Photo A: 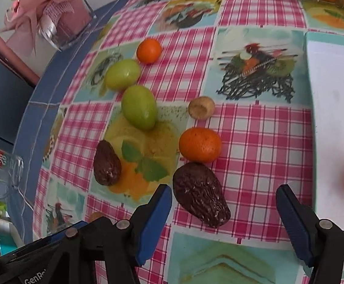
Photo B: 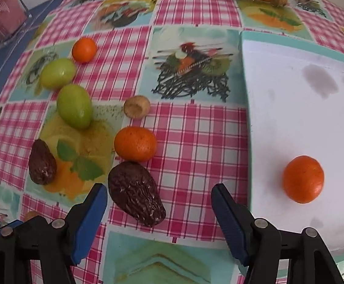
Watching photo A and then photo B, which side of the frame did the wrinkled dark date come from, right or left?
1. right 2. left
1.
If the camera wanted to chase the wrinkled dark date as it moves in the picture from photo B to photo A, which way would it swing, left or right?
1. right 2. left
1.
